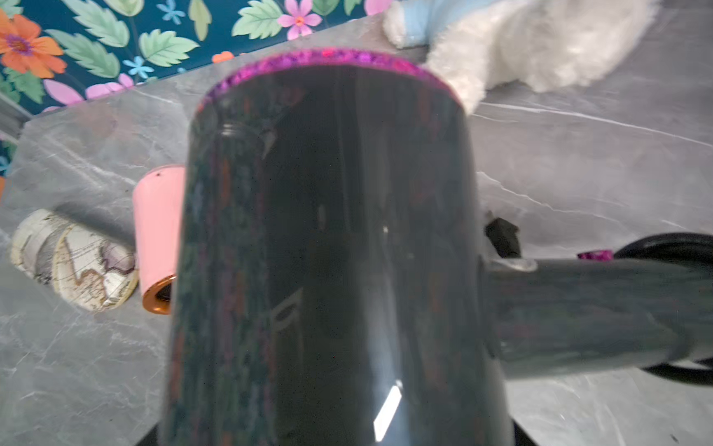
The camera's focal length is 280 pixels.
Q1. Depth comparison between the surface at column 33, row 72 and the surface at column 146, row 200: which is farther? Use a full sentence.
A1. Looking at the surface at column 33, row 72 and the surface at column 146, row 200, the one further back is the surface at column 33, row 72.

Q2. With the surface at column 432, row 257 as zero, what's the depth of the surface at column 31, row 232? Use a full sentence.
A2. From the camera, the surface at column 31, row 232 is more distant than the surface at column 432, row 257 by 20.1 cm.

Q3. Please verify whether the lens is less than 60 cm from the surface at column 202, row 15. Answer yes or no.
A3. Yes.

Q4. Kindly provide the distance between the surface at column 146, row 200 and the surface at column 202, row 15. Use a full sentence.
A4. Between the surface at column 146, row 200 and the surface at column 202, row 15, the distance is 30.2 cm.

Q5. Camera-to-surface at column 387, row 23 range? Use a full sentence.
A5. Looking through the camera, the surface at column 387, row 23 is about 34.5 cm away.

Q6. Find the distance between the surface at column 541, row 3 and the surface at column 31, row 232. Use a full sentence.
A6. A straight line from the surface at column 541, row 3 to the surface at column 31, row 232 would be 49.5 cm long.

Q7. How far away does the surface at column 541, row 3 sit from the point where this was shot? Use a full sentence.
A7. The surface at column 541, row 3 lies at roughly 20.4 cm from the camera.

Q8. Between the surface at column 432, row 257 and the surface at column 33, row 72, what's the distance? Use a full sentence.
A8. The straight-line distance between the surface at column 432, row 257 and the surface at column 33, row 72 is 62.3 cm.

